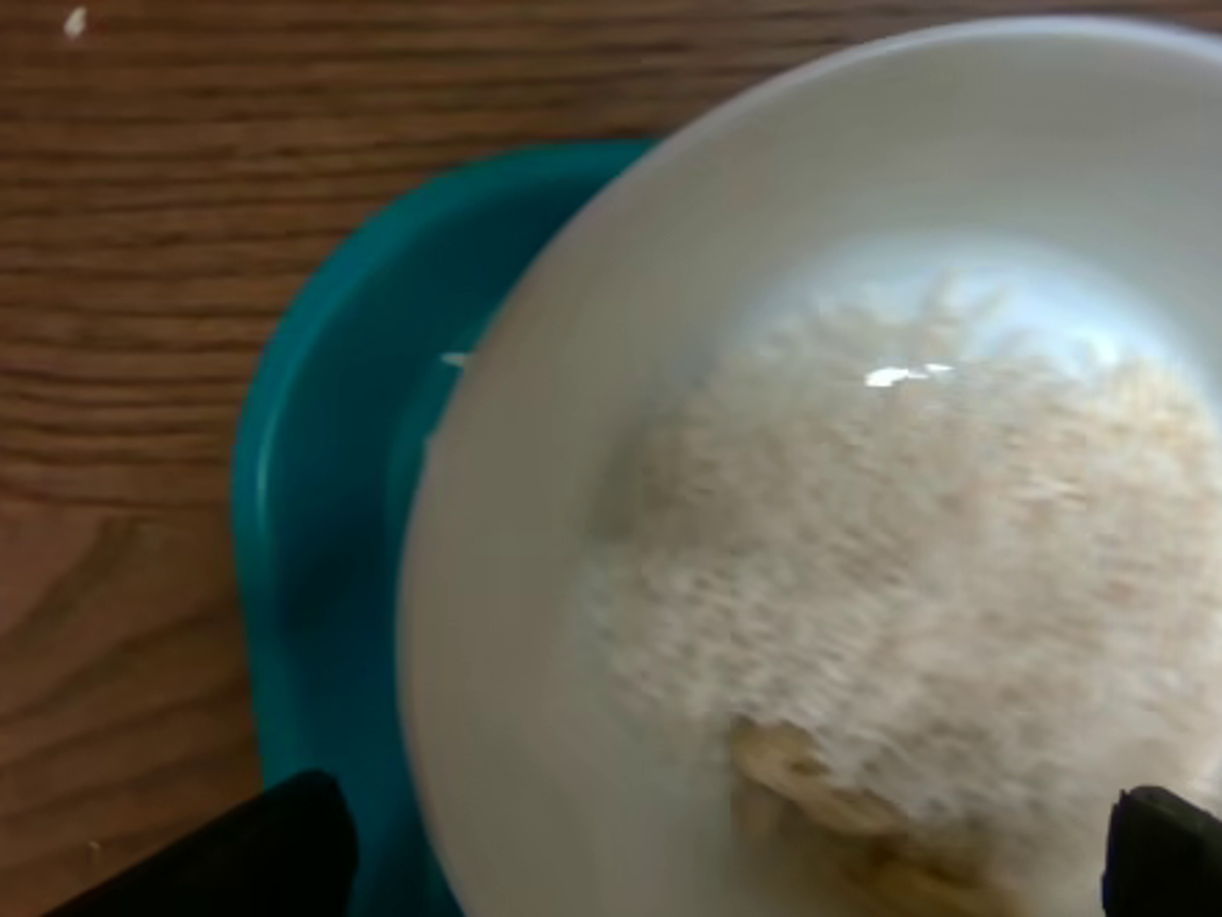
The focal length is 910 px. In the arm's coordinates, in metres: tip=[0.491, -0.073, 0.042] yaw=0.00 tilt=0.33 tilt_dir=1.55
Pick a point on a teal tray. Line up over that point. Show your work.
Teal tray: at (392, 304)
Where the gripper would land: (724, 718)
Offset right in the image: about -0.044 m
Offset up in the image: about 0.056 m
Image right, in the arm's axes = (cos(yaw), sin(yaw)) = (cos(0.00), sin(0.00)) = (1.000, 0.000)
Image up, in the arm's axes = (-sin(yaw), cos(yaw)) = (0.000, 1.000)
Move = offset right * image right + offset up * image up = -0.044 * (1.000, 0.000) + 0.056 * (0.000, 1.000) = (-0.044, 0.056) m
New position = tip + move = (0.491, -0.073) + (-0.044, 0.056) = (0.447, -0.017) m
Length of the move = sqrt((-0.044)^2 + 0.056^2) = 0.071 m
Lined up already (within 0.02 m)? 0.071 >= 0.02, so no
